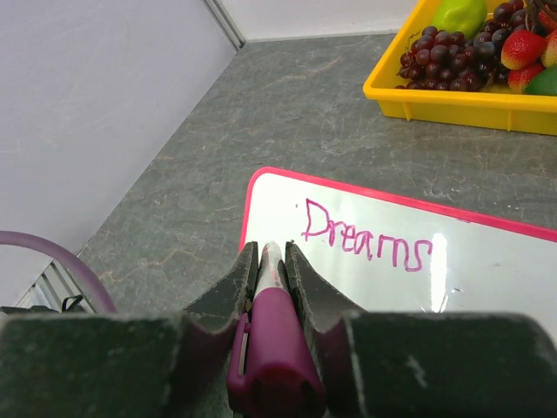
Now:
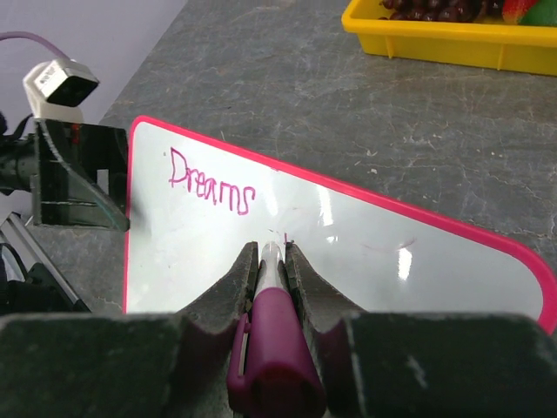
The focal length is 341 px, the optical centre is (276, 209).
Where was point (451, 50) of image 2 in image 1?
[463, 114]
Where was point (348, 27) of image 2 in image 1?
[369, 95]
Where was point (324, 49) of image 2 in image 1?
[347, 112]
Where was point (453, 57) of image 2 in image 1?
[466, 120]
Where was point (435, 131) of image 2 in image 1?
[453, 185]
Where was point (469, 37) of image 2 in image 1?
[478, 103]
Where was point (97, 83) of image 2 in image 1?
moved
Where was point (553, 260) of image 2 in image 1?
out of view
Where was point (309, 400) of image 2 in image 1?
on the gripper
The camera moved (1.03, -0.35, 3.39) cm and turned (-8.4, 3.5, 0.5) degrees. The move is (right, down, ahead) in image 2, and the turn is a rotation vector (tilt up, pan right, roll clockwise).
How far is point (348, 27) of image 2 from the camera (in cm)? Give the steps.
In image 1: (369, 95)
Lens distortion: small
Without the rotation = (369, 95) rotated by (8.4, -3.5, -0.5) degrees = (351, 38)
Shift in y = 38 - 27 = 11 px
Pixels from centre = 38 - 209 = -171 px
Depth = (focal length * move down - pixels from centre * move ahead) / shift = (341 * (-0.35) - (-171) * 3.39) / 11 = (-119.35 - (-579.69)) / 11 = 460.34 / 11 = 41.8 cm
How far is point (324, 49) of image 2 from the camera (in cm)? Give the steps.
In image 1: (347, 112)
Lens distortion: small
Without the rotation = (347, 112) rotated by (8.4, -3.5, -0.5) degrees = (328, 56)
Shift in y = 56 - 49 = 7 px, too small to triangulate
Depth by eye: about 50.3 cm
